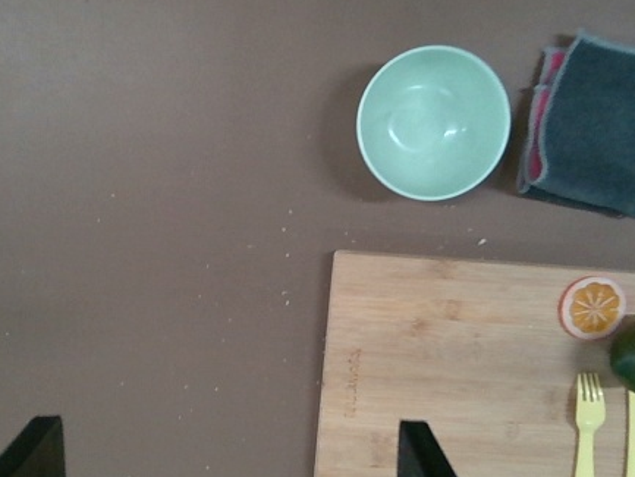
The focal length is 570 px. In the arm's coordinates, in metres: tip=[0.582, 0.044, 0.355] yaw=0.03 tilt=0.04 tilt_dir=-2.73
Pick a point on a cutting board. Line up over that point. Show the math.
Cutting board: pixel (456, 345)
Where the gripper would land: (271, 242)
Gap right in the picture ≈ 0.166 m
Gap up in the picture ≈ -0.094 m
Picture right, in the arm's axes = (cos(yaw), sin(yaw)) = (cos(0.03), sin(0.03)) = (1.000, 0.030)
Picture up, in the arm's axes = (-sin(yaw), cos(yaw)) = (-0.030, 1.000)
Move = gap right * picture right + gap up * picture up = 0.166 * (1.000, 0.030) + (-0.094) * (-0.030, 1.000) = (0.169, -0.089) m
Goal = tip + move = (0.582, 0.044) + (0.169, -0.089) = (0.751, -0.045) m
Distance to move = sqrt(0.169^2 + (-0.089)^2) = 0.191 m
Lined up before moving (within 0.02 m)? 0.191 >= 0.02, so no
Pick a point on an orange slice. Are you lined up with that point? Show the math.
Orange slice: pixel (594, 301)
Where the gripper would land: (271, 242)
Gap right in the picture ≈ 0.286 m
Gap up in the picture ≈ -0.054 m
Picture right, in the arm's axes = (cos(yaw), sin(yaw)) = (cos(0.03), sin(0.03)) = (1.000, 0.030)
Picture up, in the arm's axes = (-sin(yaw), cos(yaw)) = (-0.030, 1.000)
Move = gap right * picture right + gap up * picture up = 0.286 * (1.000, 0.030) + (-0.054) * (-0.030, 1.000) = (0.288, -0.045) m
Goal = tip + move = (0.582, 0.044) + (0.288, -0.045) = (0.870, -0.001) m
Distance to move = sqrt(0.288^2 + (-0.045)^2) = 0.291 m
Lined up (within 0.02 m)? 0.291 >= 0.02, so no
